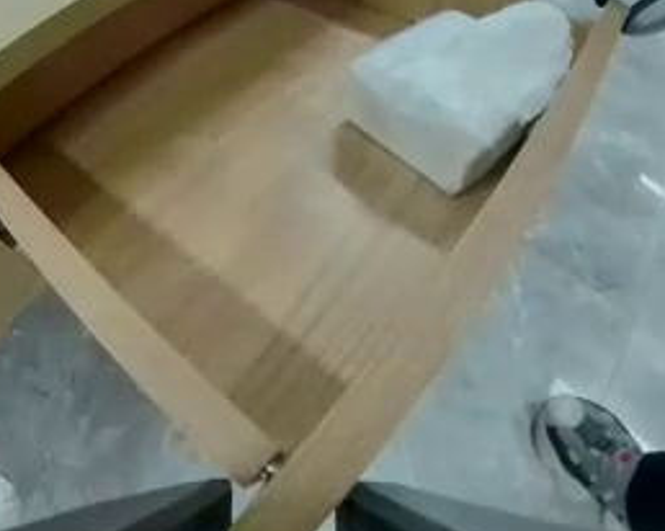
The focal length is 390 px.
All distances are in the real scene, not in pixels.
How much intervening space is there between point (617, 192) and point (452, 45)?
2.182 feet

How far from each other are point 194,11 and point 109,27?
0.080m

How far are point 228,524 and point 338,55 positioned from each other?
0.295 metres

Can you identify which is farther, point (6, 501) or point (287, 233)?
point (6, 501)

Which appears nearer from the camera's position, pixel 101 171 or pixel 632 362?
pixel 101 171

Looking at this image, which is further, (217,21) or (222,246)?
(217,21)

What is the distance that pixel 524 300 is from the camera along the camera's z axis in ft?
1.848

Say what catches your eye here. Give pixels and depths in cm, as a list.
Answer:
- coffee table (32, 6): 14.5 cm
- white pack (465, 94): 19.3 cm

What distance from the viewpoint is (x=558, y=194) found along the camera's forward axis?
2.179 ft

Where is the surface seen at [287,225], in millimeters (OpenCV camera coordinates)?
(-23, -21, 200)

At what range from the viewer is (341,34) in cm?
28.8

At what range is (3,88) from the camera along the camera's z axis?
7.44 inches

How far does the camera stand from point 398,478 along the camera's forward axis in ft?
1.439

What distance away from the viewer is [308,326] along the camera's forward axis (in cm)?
17.5

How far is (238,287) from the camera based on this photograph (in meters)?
0.181

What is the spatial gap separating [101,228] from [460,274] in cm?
17.8

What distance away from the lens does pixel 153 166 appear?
212mm

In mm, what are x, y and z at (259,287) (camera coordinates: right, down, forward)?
(-35, 10, 182)
